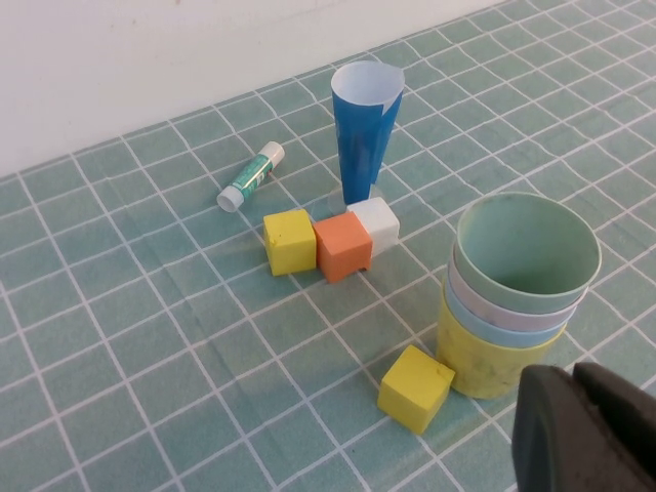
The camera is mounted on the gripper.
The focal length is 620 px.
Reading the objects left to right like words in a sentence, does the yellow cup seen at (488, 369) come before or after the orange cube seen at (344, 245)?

after

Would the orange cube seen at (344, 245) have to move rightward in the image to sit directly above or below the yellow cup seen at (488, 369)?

yes

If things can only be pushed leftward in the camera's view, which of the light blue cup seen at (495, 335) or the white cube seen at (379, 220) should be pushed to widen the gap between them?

the white cube

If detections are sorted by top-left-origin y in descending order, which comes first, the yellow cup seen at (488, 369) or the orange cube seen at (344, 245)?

the yellow cup

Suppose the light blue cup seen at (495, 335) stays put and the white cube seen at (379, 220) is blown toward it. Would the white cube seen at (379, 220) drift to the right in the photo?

yes

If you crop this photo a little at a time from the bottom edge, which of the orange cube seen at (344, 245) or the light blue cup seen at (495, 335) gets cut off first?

the light blue cup

